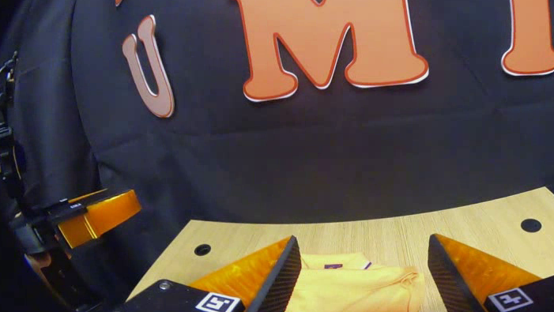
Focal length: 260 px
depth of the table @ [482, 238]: 0.374 metres
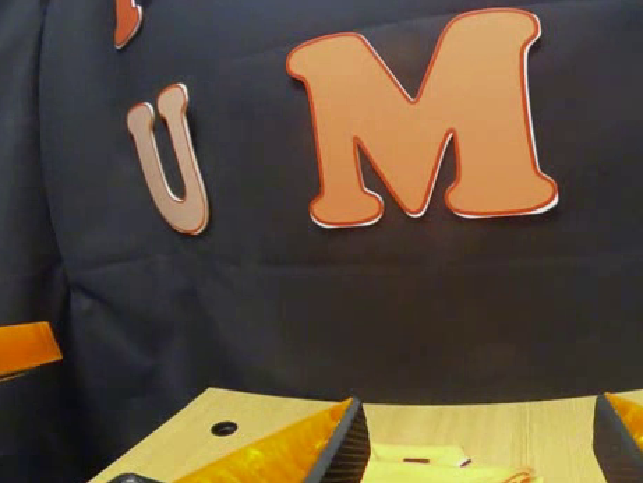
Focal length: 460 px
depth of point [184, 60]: 0.717 metres
